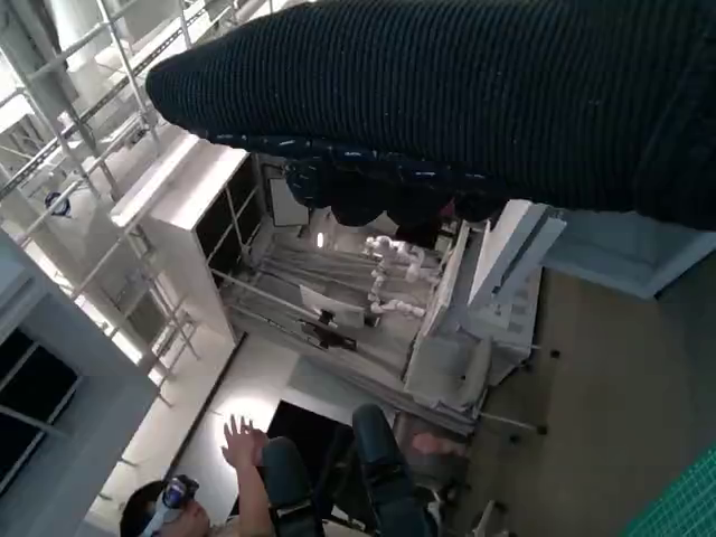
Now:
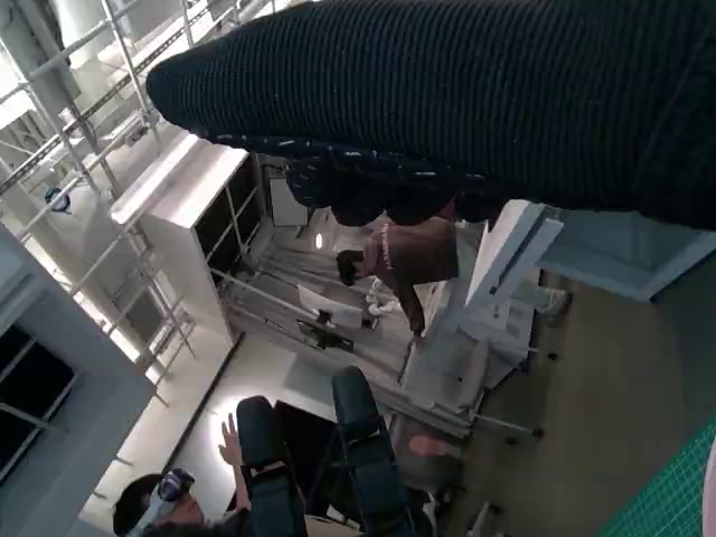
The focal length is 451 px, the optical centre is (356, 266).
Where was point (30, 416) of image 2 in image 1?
[34, 420]
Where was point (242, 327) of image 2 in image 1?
[244, 327]
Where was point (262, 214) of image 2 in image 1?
[262, 214]
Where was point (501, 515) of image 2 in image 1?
[506, 513]
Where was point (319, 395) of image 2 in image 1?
[323, 395]
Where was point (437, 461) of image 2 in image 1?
[442, 460]
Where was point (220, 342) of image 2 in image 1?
[223, 343]
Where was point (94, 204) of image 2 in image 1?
[94, 207]
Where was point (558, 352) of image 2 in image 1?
[561, 350]
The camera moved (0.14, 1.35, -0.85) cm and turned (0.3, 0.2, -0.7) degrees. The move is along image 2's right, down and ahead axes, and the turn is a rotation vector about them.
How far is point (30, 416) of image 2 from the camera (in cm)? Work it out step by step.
Match in image 1: (34, 420)
Lens distortion: small
Without the rotation = (34, 420) rotated by (-0.3, -0.2, 0.7) degrees = (29, 419)
Shift in y = 419 - 416 = 3 px, too small to triangulate
Estimated depth ≈ 274.1 cm
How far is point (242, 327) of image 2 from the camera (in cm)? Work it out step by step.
Match in image 1: (244, 327)
Lens distortion: small
Without the rotation = (244, 327) rotated by (-0.3, -0.2, 0.7) degrees = (241, 328)
Shift in x = 241 - 242 = -1 px, too small to triangulate
Estimated depth ≈ 456.6 cm
